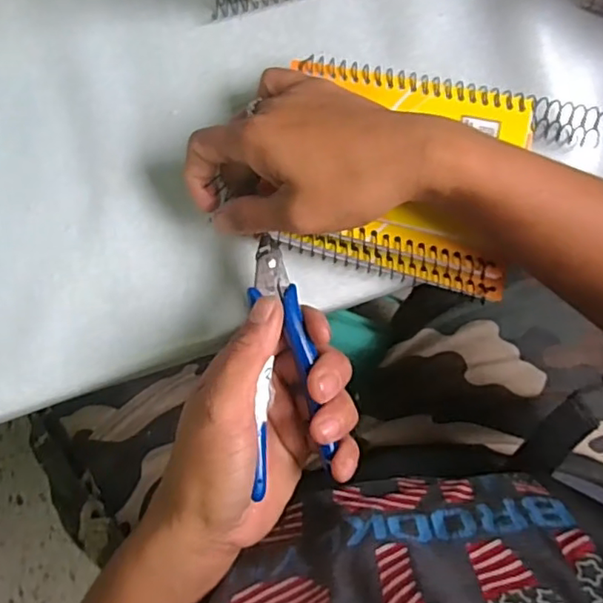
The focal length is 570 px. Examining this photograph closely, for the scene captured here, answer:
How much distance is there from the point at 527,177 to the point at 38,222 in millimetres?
269

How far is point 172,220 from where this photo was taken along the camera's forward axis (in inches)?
12.92

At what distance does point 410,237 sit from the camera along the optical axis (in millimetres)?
303

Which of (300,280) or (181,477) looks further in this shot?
(300,280)

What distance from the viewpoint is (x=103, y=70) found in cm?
32.7

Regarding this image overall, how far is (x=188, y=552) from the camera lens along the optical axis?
0.27 m

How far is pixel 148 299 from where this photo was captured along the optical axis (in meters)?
0.33

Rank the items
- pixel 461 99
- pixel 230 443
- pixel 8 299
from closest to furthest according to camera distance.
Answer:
pixel 230 443, pixel 461 99, pixel 8 299

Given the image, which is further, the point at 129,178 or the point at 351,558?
the point at 129,178

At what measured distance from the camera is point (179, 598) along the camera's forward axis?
0.28m

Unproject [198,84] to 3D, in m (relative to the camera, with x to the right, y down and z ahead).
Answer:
(-0.064, -0.134, 0.329)

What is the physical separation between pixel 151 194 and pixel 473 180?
7.22 inches

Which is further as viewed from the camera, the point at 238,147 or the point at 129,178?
the point at 129,178

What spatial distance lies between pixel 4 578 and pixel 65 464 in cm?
88.8

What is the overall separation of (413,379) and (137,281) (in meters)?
0.25

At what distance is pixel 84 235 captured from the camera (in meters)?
0.33

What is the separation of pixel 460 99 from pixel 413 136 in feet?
0.24

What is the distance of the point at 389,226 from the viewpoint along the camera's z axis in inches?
11.91

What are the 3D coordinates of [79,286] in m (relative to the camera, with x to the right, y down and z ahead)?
(-0.131, -0.011, 0.330)

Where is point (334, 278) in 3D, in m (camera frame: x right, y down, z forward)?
(0.017, -0.015, 0.326)

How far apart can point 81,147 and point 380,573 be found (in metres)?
0.27

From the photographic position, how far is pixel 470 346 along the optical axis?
1.593 ft

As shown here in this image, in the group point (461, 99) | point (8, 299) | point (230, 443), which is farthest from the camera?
point (8, 299)
